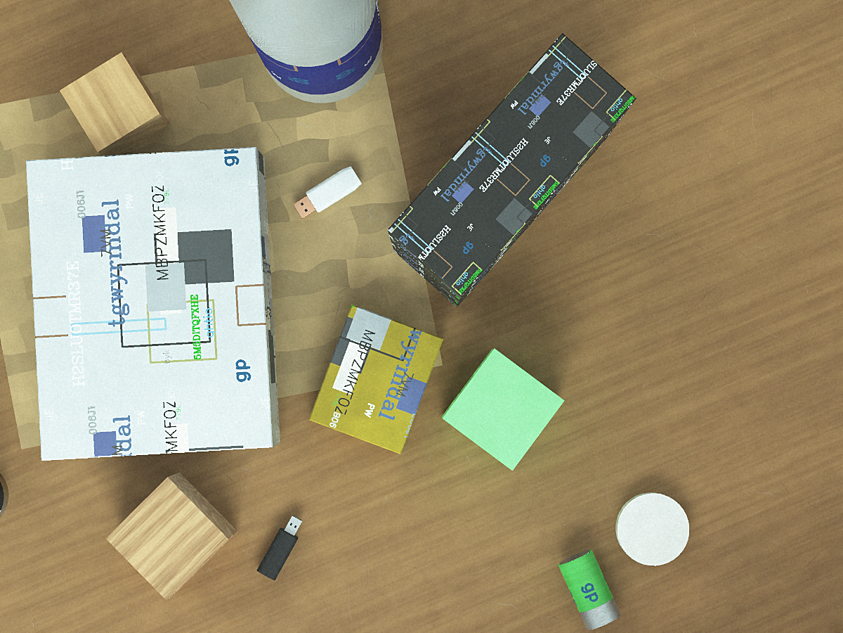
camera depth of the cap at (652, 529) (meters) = 1.3
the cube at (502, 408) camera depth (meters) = 1.2
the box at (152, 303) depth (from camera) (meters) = 1.2
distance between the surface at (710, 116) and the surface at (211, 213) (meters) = 0.4
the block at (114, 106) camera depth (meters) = 1.3
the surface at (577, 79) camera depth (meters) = 1.1
